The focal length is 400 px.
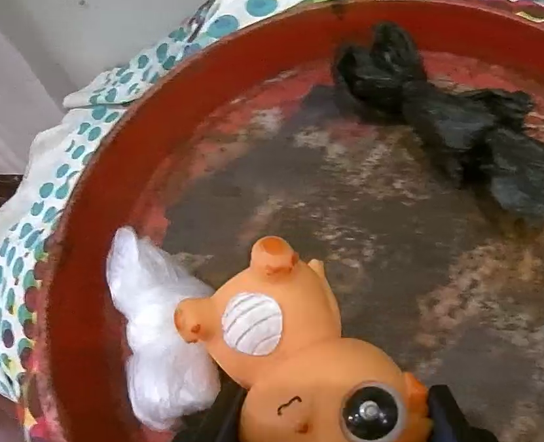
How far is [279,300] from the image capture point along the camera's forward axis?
0.349 feet

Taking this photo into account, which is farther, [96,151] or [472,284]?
[96,151]

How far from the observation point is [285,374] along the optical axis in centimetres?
9.8

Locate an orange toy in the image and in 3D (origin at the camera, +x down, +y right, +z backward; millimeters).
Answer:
(315, 389), at (41, 10, -92)

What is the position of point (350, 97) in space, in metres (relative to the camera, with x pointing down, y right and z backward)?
(-0.066, 0.039, -0.203)

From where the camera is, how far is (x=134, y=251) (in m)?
0.156

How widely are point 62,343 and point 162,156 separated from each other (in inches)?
4.64

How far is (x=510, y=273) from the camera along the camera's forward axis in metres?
0.148

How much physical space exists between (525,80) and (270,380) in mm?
226

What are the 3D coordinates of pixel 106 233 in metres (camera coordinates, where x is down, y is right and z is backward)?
(0.004, -0.086, -0.196)

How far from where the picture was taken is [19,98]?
0.786m

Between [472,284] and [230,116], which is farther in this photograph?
[230,116]

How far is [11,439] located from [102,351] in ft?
3.408

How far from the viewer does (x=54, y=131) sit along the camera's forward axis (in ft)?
1.776

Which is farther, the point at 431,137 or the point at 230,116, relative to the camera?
the point at 230,116

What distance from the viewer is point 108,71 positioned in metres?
0.617

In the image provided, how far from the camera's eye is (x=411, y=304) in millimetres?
152

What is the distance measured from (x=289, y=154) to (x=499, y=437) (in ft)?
0.542
